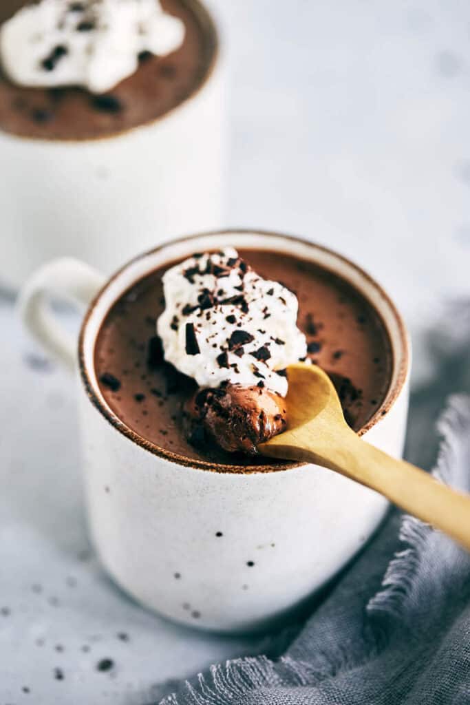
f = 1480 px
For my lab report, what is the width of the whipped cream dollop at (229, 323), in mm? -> 38 mm
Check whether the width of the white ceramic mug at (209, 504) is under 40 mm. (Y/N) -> N
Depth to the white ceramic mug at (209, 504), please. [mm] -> 354 mm
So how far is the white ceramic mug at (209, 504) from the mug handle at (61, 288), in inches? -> 3.2 in
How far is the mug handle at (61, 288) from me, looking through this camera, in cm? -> 40.1 cm
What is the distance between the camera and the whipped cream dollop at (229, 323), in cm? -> 36.6 cm
